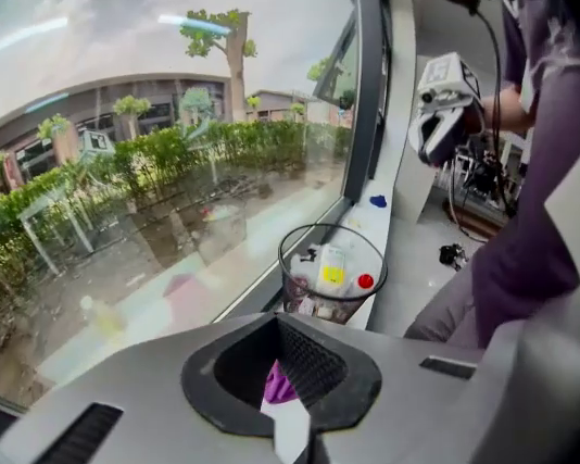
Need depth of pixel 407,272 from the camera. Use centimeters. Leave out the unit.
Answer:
106.1
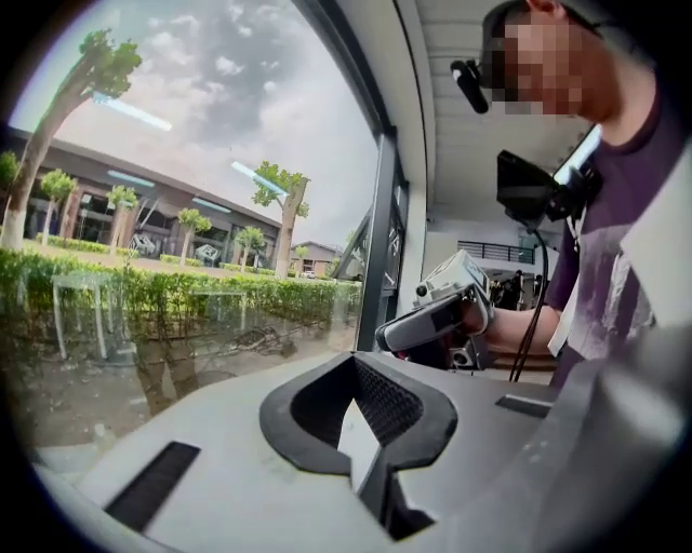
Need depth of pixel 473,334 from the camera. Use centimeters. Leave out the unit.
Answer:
15.8
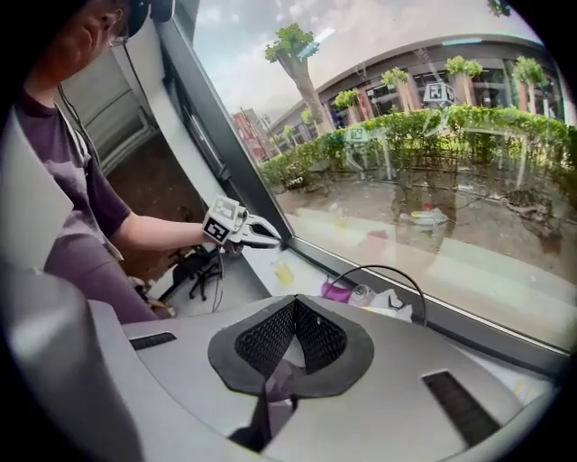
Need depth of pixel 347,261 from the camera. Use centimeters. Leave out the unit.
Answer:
56.6
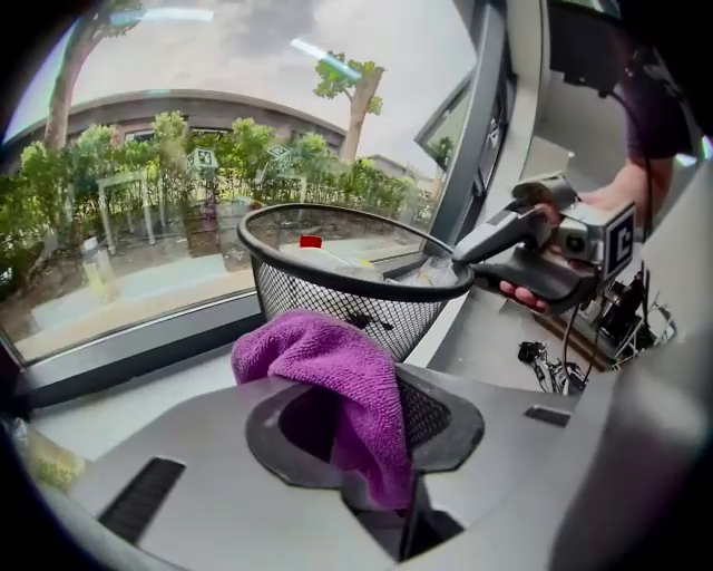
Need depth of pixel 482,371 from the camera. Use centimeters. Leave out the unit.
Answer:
75.4
